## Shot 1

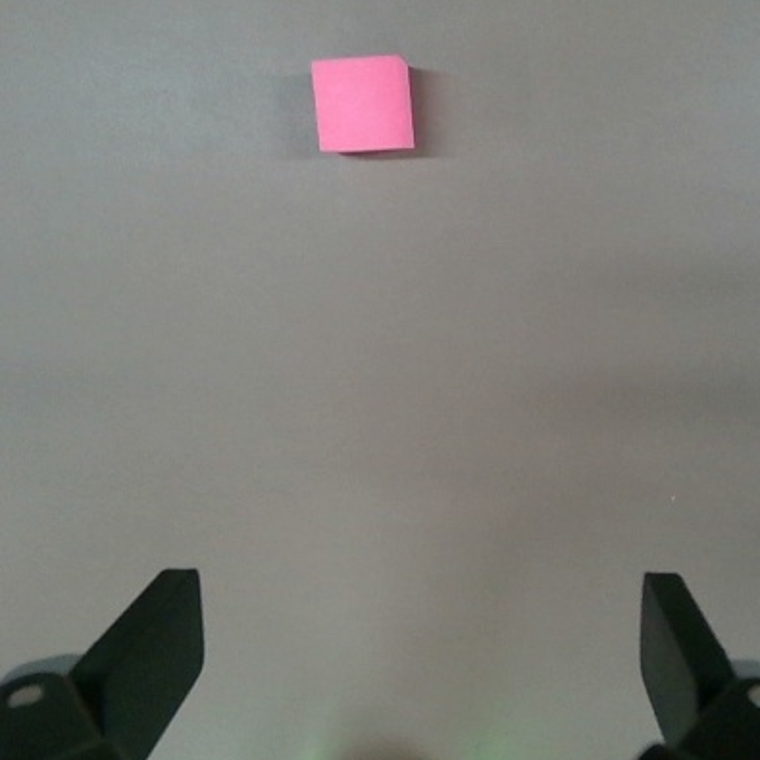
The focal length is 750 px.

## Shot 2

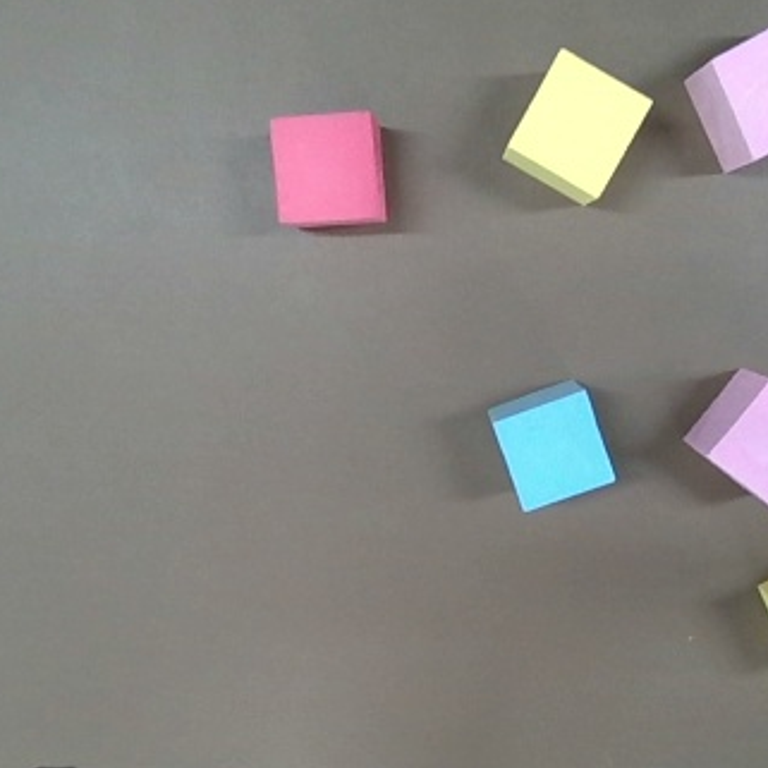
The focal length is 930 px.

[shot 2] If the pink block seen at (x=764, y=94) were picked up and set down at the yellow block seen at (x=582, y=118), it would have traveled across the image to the left.
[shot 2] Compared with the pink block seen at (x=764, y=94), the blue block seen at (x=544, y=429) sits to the left in the photo.
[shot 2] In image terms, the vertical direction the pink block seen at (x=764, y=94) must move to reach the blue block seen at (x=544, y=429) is down.
